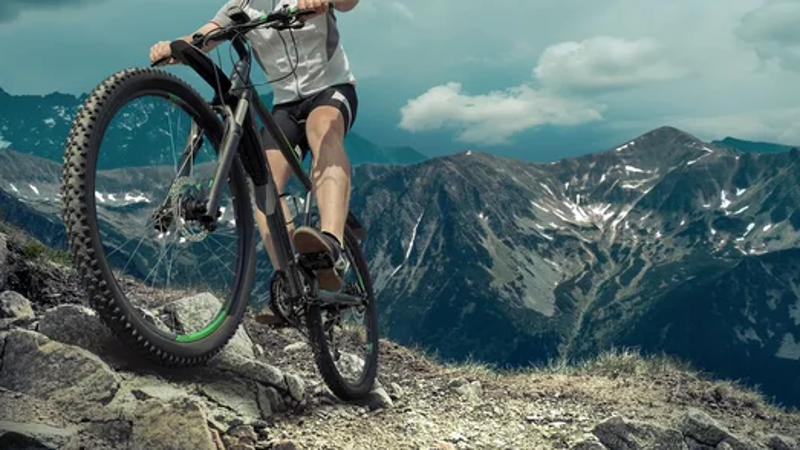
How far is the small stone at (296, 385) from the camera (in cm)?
650.8
